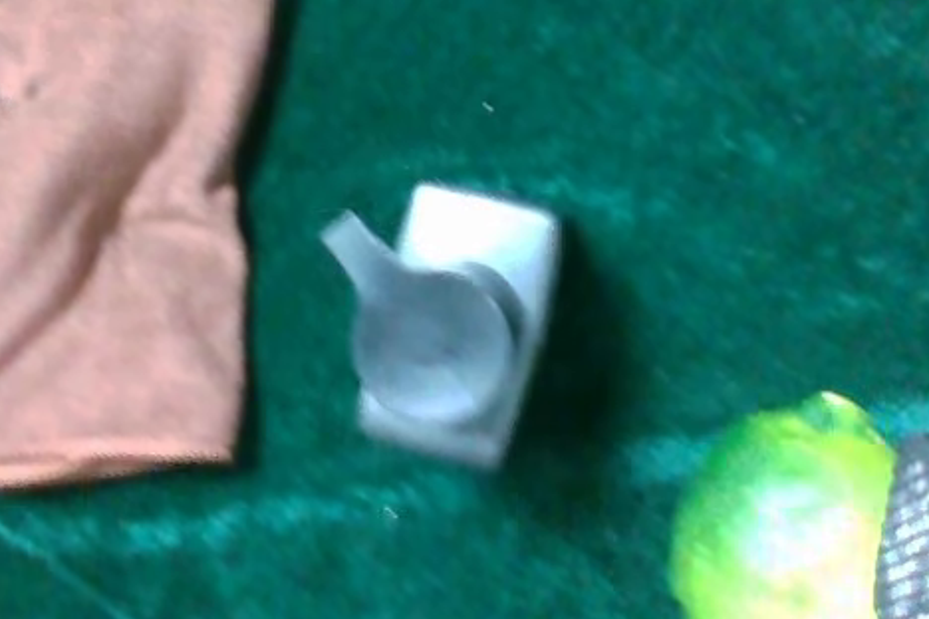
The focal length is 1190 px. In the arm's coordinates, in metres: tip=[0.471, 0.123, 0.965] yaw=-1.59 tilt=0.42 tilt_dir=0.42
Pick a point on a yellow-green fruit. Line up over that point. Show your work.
Yellow-green fruit: at (781, 518)
Going straight down, the gripper lands at: (507, 378)
Gap right in the image ≈ 0.061 m
Gap up in the image ≈ -0.045 m
Image right, in the arm's axes = (cos(yaw), sin(yaw)) = (cos(-1.59), sin(-1.59)) = (-0.019, -1.000)
Image up, in the arm's axes = (-sin(yaw), cos(yaw)) = (1.000, -0.019)
Move = gap right × image right + gap up × image up = 0.061 × (-0.019, -1.000) + (-0.045) × (1.000, -0.019) = (-0.046, -0.060) m
New position = tip + move = (0.471, 0.123) + (-0.046, -0.060) = (0.425, 0.063) m
Distance to move = √((-0.046)² + (-0.060)²) = 0.076 m
Lined up already (within 0.02 m)? 0.076 ≥ 0.02, so no
